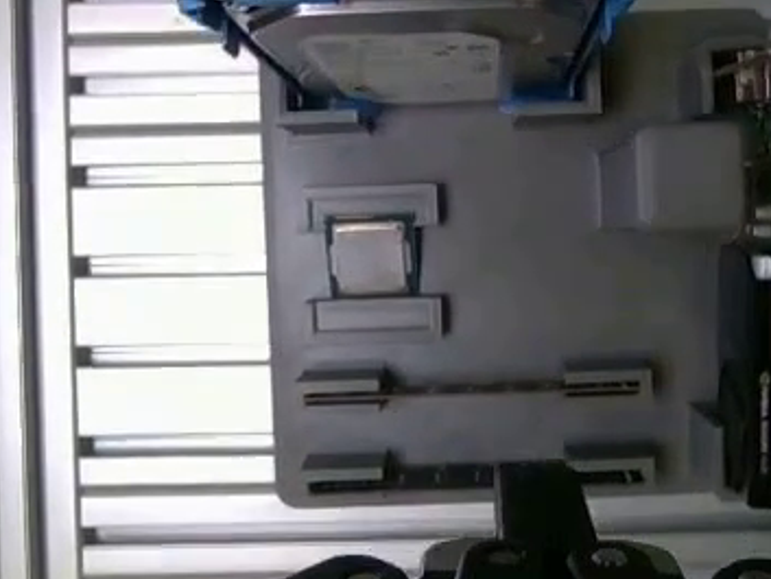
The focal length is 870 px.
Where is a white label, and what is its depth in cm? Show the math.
Pixel: (381, 66)
Edge pixels: (319, 68), (499, 68)
Size in the image = 499 − 319 = 180 px
True size ≈ 6.1 cm
Distance from the camera = focal length × true size ÷ size in the image = 870 × 6.1 ÷ 180 = 29.5 cm
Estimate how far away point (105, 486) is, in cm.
37.6
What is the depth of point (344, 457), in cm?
35.9
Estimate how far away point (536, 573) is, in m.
0.108
